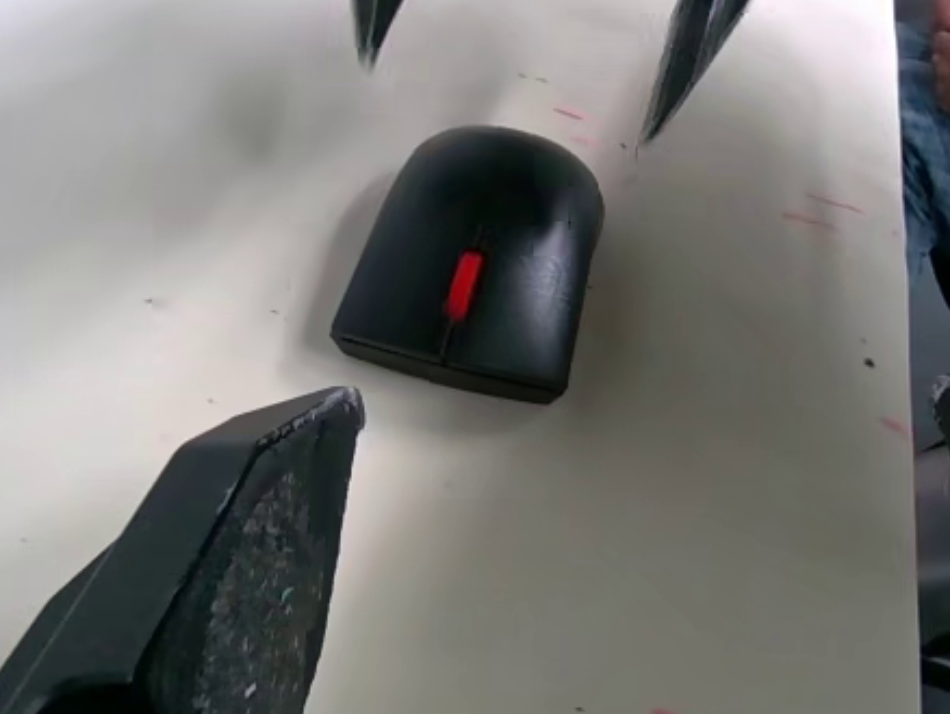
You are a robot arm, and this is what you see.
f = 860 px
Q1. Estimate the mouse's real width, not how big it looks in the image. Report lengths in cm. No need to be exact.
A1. 6

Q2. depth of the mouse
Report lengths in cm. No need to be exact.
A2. 20

